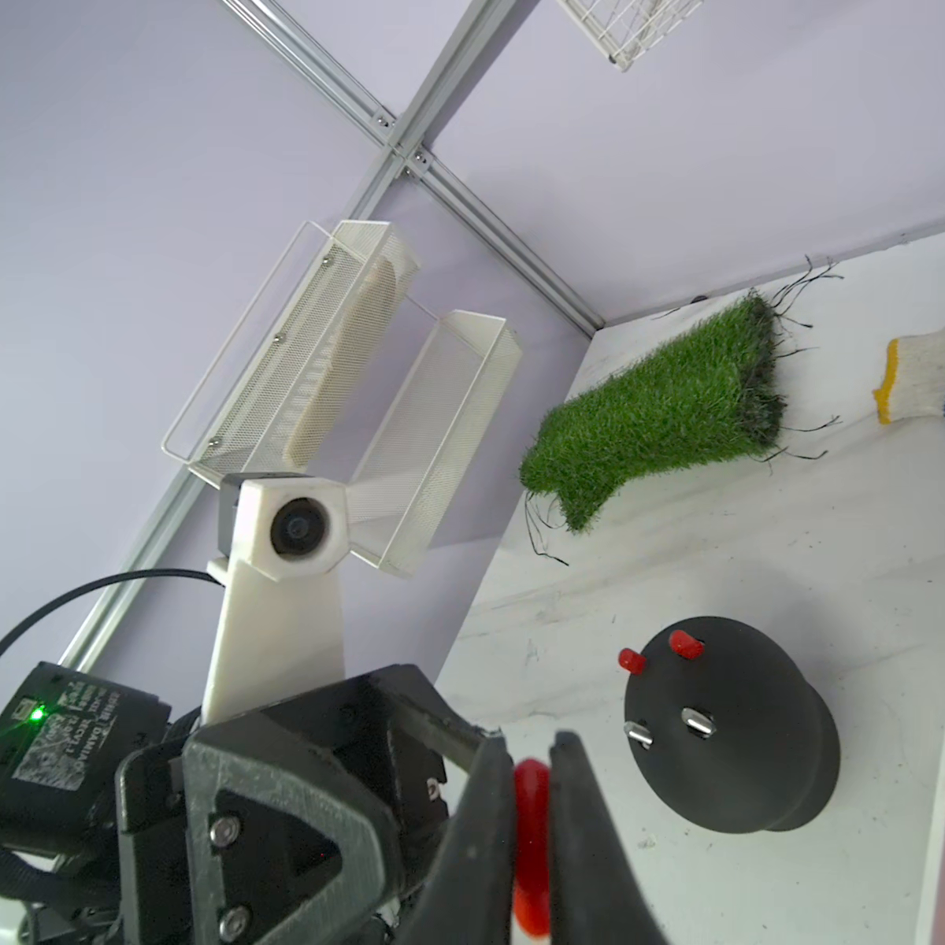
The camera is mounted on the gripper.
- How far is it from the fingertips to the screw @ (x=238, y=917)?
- 0.11 metres
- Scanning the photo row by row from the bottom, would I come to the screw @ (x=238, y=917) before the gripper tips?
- yes
